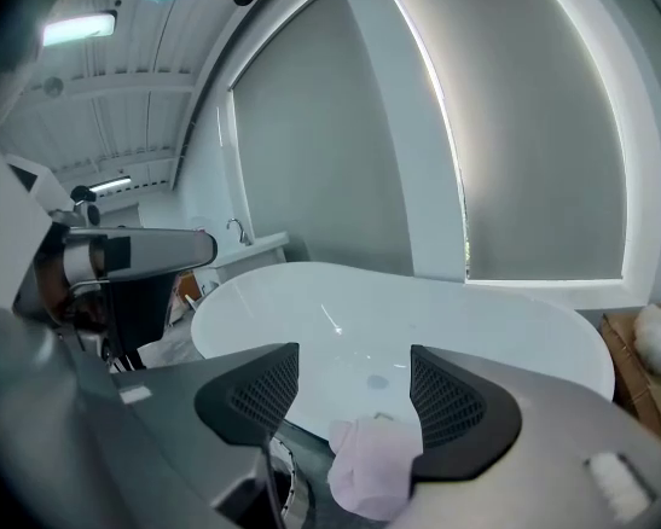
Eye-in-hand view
Please compare the point at (315,211) and the point at (313,399) and say which is nearer to the camera. -> The point at (313,399).
So how far away from us is the point at (485,121) in this picture? -> 43.0 cm.
Find the distance between the point at (315,211) and the point at (220,115). -> 152.2 cm.
How much farther from the camera is the point at (220,115) than the point at (322,89)? -> 55.0 cm.
What depth would a depth sensor at the camera report for the point at (303,362)? -> 81.3 cm.
Let me know the depth of the point at (450,236). -> 56.7 cm.
Please give distance of the point at (485,121) from the point at (450,236). -> 48.7 cm.
I need the actual distance from the point at (322,89) to the point at (303,362), not the on-screen one. -> 146.6 cm.
